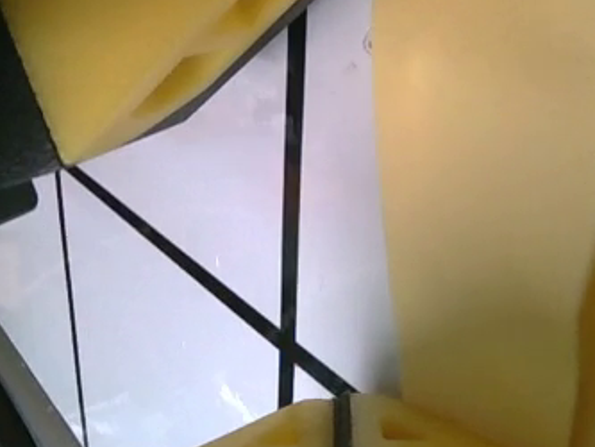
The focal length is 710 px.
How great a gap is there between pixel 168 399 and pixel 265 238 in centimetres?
6.6

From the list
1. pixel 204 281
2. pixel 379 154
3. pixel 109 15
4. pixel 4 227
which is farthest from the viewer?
pixel 4 227

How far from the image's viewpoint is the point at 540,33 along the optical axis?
0.205 ft

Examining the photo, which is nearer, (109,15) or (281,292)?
(109,15)

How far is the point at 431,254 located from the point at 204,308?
6.2 centimetres

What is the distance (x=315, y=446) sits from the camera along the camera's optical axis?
7.7cm

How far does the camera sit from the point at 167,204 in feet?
0.446

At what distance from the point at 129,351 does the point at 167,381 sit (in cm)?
1.9

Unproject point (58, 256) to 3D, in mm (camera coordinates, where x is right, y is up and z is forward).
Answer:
(-67, -9, 202)

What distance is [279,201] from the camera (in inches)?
4.10

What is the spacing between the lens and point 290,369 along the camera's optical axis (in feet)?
0.373

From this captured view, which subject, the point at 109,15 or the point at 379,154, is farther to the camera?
the point at 379,154

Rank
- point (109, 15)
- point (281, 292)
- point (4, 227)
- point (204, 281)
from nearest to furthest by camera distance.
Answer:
point (109, 15)
point (281, 292)
point (204, 281)
point (4, 227)

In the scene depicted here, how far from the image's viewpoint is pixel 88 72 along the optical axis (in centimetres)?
6.6

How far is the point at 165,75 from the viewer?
0.066m

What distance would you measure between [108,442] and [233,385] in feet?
0.299

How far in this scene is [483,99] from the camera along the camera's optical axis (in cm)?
7.0

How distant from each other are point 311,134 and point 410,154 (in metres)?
0.018

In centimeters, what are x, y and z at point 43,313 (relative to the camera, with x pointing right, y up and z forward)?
(-8.0, -2.8, 23.0)

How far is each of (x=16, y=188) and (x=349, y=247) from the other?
1.68 inches

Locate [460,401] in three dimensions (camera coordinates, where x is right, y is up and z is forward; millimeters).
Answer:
(19, -21, 84)

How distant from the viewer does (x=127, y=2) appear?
6.1 cm
